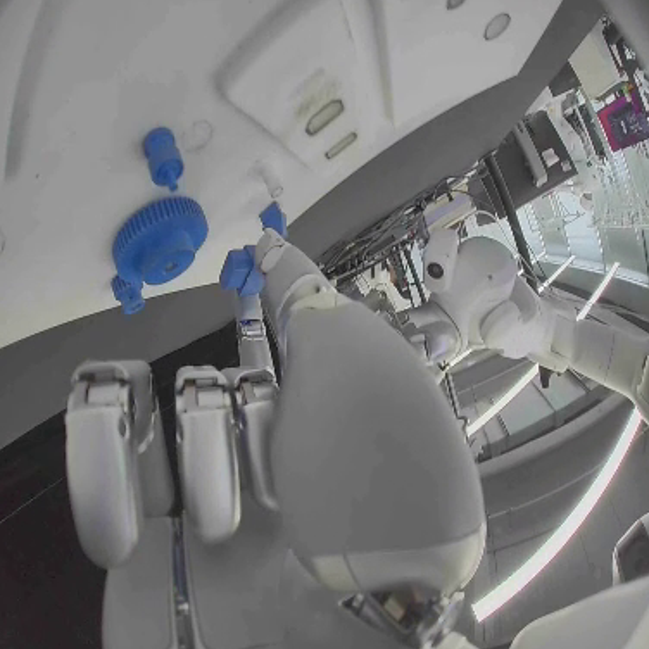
Query: Find the depth of the blue gear at (x=159, y=242).
Result: 10.5 cm
Query: camera distance: the surface at (x=297, y=195) less than the blue peg at (x=161, y=152)?
Result: No
Query: distance camera the surface at (x=245, y=220)
Result: 18.1 cm
Query: Find the difference in distance from the camera, the surface at (x=304, y=232) versus the surface at (x=163, y=225).
Result: 21.6 cm
Query: Estimate, in the real 3D scene, the distance from the surface at (x=461, y=149) to the blue gear at (x=159, y=242).
Result: 44.2 cm
Query: Could you estimate how much farther the surface at (x=461, y=149) is from the camera than the surface at (x=304, y=157)?
Result: 18.6 cm
Query: What's the spatial distance between the blue peg at (x=161, y=152) and the surface at (x=304, y=232)?
Result: 25.6 cm
